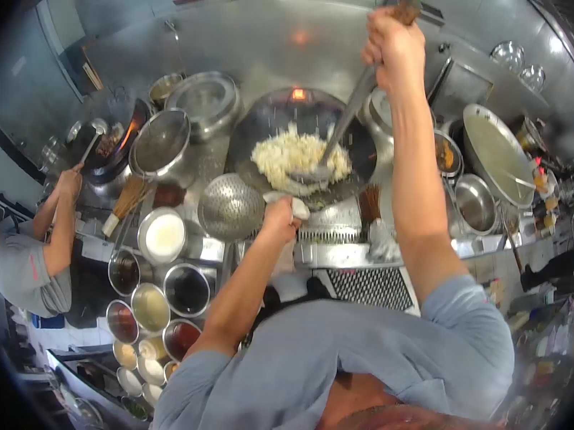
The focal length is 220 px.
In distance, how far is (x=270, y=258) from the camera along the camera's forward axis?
0.412 metres

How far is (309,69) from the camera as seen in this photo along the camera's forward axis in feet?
3.061

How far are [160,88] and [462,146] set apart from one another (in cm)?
150.4

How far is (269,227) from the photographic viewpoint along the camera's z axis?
413mm

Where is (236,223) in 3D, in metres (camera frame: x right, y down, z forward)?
(-0.174, 0.033, 0.755)

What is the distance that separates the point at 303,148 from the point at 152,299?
723 mm

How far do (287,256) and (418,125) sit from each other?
54.0 centimetres

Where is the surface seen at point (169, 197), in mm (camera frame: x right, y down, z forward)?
(-437, -55, 737)

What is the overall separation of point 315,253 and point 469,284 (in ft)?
1.717

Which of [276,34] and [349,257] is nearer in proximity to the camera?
[349,257]

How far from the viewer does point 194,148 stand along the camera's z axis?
32.43 inches

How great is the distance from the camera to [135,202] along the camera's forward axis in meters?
0.732

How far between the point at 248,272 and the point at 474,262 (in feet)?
6.794

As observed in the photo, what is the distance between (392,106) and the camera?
0.232 metres

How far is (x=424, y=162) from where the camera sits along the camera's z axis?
0.776 feet

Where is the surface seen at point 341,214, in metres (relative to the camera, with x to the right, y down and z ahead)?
(0.201, -0.001, 0.808)

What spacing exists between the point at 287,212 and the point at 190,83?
2.759ft

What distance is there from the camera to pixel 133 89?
0.720 metres

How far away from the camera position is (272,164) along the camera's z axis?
2.127 ft
